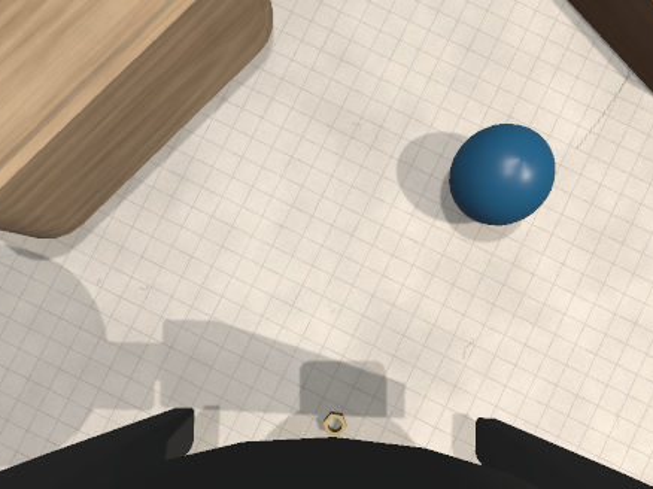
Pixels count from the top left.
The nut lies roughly 0.034m from the fingertips.
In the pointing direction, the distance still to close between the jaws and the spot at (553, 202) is 0.039m.
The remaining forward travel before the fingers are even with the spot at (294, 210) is 0.037m.
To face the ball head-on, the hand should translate 0.065m right and 0.100m up.
